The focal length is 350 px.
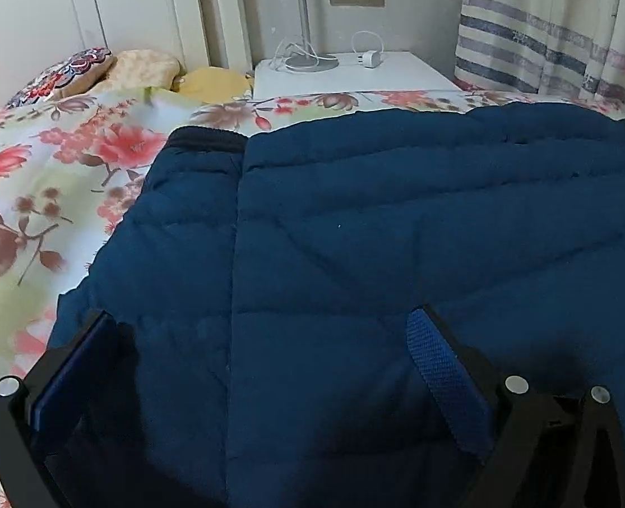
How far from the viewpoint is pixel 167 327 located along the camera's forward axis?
0.12 metres

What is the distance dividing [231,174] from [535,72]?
2.709 feet

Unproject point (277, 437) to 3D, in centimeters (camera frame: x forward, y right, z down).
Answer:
(10.3, -0.9, 6.1)

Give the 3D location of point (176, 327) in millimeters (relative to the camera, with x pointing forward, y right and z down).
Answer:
(123, -51, 29)

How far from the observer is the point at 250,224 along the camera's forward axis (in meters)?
0.15

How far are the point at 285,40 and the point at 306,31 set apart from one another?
7.5 cm

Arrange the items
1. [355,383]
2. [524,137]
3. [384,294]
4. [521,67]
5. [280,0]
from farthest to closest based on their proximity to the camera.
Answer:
[280,0] → [521,67] → [524,137] → [384,294] → [355,383]

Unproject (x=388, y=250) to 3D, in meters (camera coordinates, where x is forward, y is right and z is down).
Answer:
(0.145, 0.032, -0.001)

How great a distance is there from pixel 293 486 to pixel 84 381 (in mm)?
72

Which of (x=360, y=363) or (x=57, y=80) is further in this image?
(x=57, y=80)

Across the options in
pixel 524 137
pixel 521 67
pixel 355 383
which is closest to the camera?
pixel 355 383

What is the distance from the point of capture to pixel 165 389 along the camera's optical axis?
0.355 feet

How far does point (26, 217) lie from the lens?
183mm

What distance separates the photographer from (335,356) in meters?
0.12

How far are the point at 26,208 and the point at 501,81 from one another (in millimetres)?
953

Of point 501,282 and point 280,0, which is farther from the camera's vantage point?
point 280,0

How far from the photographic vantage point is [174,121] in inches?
12.83

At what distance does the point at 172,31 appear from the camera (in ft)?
2.58

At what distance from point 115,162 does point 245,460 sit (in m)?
0.27

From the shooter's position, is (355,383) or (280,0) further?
(280,0)

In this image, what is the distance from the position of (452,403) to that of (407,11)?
3.693 ft

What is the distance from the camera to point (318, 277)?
0.453 ft

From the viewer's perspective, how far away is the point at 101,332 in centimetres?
10.0
